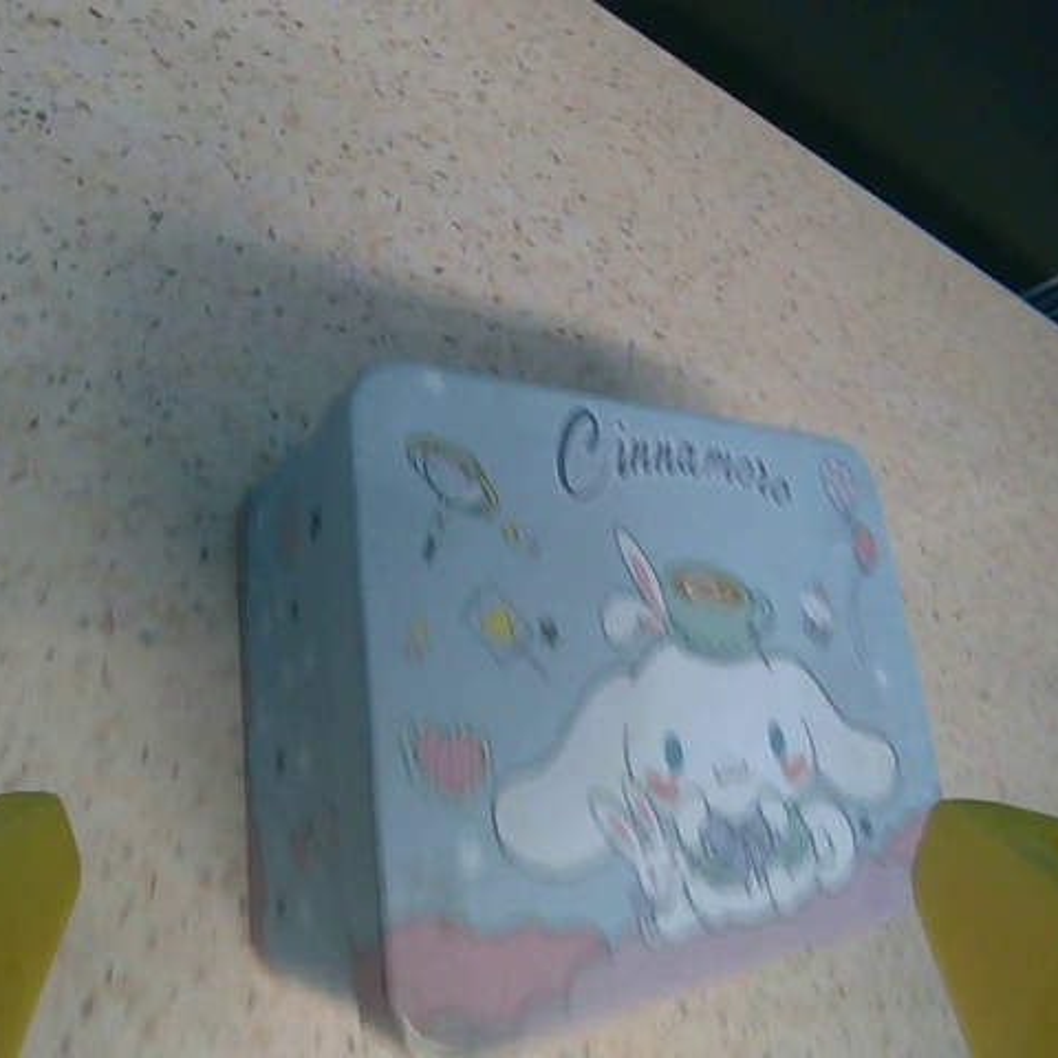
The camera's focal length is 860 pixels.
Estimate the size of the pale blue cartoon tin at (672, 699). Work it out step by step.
True size ≈ 18.1 cm
Opposite edges: (248, 713), (917, 691)
Size in the image = √((917 - 248)² + (713 - 691)²) = 669 px
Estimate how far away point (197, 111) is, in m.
0.255
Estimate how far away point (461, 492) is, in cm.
17.3
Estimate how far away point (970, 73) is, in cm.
44.6
